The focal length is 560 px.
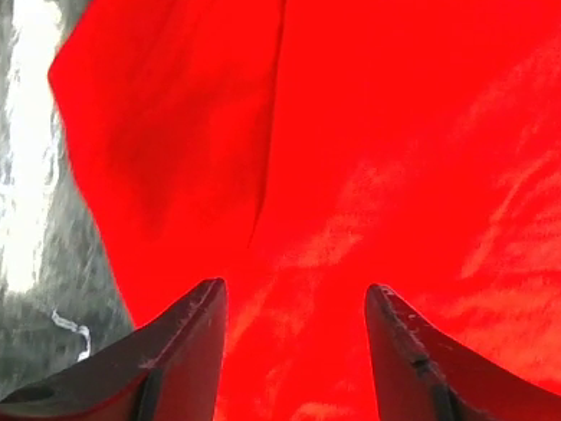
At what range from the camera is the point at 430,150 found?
0.177 m

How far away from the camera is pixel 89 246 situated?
17.0cm

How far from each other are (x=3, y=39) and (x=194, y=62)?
0.047m

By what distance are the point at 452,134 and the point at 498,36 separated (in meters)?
0.032

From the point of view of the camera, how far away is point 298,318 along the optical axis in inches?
7.57

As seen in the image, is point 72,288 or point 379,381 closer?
point 379,381

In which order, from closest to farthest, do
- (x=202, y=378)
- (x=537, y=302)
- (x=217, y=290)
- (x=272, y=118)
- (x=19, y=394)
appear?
(x=19, y=394)
(x=202, y=378)
(x=217, y=290)
(x=272, y=118)
(x=537, y=302)

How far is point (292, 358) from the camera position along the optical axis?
198 mm

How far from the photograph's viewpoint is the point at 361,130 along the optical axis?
6.67 inches

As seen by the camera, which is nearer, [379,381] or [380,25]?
[379,381]

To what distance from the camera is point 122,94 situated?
0.497 ft

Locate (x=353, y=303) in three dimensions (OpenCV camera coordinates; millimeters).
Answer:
(25, 33, 195)

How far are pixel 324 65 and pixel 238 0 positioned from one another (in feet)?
0.097

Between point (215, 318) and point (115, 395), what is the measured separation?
60 millimetres

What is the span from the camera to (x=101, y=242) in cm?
17.0

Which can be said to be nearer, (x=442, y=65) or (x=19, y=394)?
(x=19, y=394)

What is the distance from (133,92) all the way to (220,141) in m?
0.027

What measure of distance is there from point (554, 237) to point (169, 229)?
5.46 inches

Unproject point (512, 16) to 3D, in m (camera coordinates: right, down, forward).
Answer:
(0.069, -0.058, 0.164)

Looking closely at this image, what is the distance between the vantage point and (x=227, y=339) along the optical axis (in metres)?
0.192

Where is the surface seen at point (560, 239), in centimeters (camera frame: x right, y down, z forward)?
(10.4, 1.1, 20.4)

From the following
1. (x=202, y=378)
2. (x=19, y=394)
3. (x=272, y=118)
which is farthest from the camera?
(x=272, y=118)

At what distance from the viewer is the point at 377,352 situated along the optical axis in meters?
0.136
